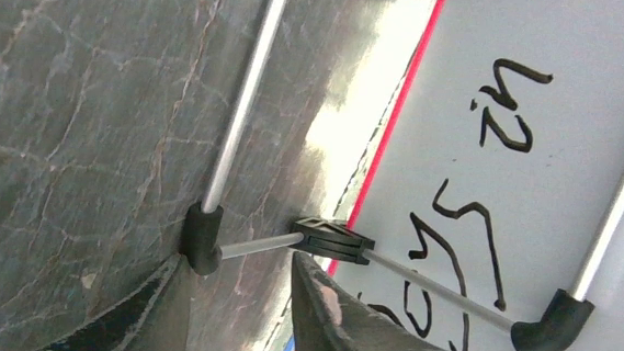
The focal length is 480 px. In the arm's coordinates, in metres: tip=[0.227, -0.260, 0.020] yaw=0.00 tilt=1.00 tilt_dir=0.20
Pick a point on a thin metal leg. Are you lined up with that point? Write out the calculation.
Thin metal leg: pixel (214, 181)
Where the gripper would land if it went straight down: (211, 249)
Offset right in the image ≈ 0.009 m
Offset up in the image ≈ 0.020 m
Image right, in the arm's axes = (cos(yaw), sin(yaw)) = (cos(0.00), sin(0.00)) = (1.000, 0.000)
Image up, in the arm's axes = (-sin(yaw), cos(yaw)) = (0.000, 1.000)
Move = offset right × image right + offset up × image up = 0.009 × (1.000, 0.000) + 0.020 × (0.000, 1.000) = (0.009, 0.020) m
New position = tip + move = (0.227, -0.260) + (0.009, 0.020) = (0.236, -0.240) m
Length of the move = √(0.009² + 0.020²) = 0.022 m
Lined up (within 0.02 m)? 0.022 ≥ 0.02, so no
